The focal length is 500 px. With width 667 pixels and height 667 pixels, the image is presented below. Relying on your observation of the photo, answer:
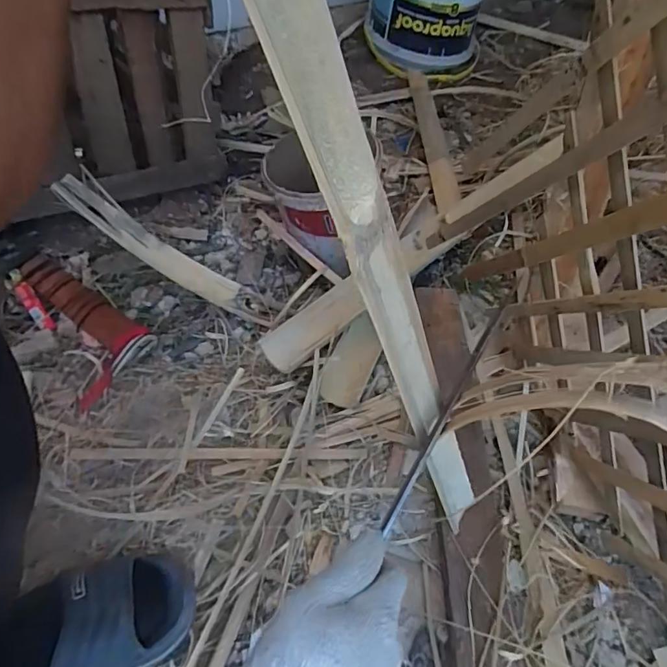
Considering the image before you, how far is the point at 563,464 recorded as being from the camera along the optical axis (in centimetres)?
33.5

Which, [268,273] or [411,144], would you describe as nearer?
[268,273]

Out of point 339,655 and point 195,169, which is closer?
point 339,655

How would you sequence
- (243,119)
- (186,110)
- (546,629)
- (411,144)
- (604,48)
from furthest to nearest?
(243,119), (411,144), (186,110), (546,629), (604,48)

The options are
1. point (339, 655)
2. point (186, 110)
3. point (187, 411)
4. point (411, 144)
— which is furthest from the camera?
point (411, 144)

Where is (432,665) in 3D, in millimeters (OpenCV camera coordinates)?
(100, 320, 490)

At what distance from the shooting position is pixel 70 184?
0.70 metres

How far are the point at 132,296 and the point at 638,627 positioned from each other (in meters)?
0.79

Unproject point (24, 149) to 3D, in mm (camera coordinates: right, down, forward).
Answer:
(-152, -93, 268)

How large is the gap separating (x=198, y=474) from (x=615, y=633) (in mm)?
475

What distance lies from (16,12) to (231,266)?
669mm

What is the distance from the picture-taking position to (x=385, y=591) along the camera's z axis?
33.5cm

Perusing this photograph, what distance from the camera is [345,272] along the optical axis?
0.75 meters

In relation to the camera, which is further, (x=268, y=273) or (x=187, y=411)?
(x=268, y=273)

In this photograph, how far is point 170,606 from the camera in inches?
20.07

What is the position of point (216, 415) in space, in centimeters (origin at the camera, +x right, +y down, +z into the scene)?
(-13.7, 9.8, 64.0)

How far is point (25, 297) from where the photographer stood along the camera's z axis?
0.84m

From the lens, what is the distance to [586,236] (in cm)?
40.7

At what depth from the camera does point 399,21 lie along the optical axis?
3.933 feet

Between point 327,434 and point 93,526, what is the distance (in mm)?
275

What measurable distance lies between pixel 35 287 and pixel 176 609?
567 millimetres

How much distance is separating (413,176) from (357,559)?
0.79 m

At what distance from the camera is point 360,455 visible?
63.0 centimetres
